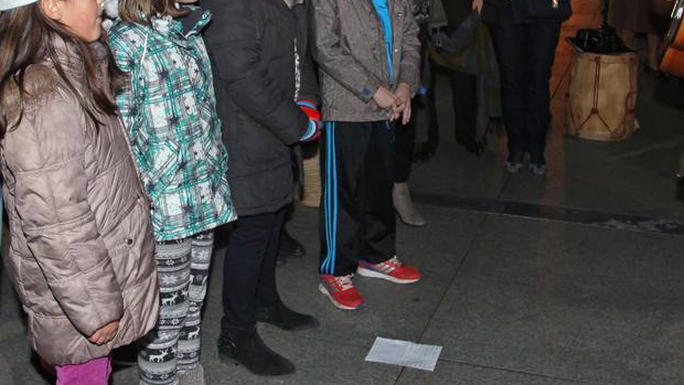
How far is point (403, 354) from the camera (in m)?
4.117
